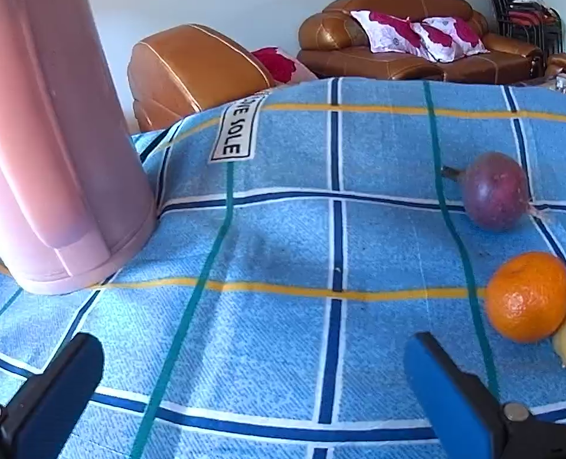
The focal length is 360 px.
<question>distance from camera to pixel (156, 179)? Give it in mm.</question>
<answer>306 mm</answer>
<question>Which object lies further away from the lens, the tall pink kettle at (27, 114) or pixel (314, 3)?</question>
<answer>pixel (314, 3)</answer>
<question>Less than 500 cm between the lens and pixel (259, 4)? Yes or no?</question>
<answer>yes</answer>
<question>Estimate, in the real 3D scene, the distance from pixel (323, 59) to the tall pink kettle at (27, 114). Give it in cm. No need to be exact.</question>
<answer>233 cm</answer>
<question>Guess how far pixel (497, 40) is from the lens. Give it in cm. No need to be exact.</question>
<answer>253 cm</answer>
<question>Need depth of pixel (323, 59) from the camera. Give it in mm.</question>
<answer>2160 mm</answer>
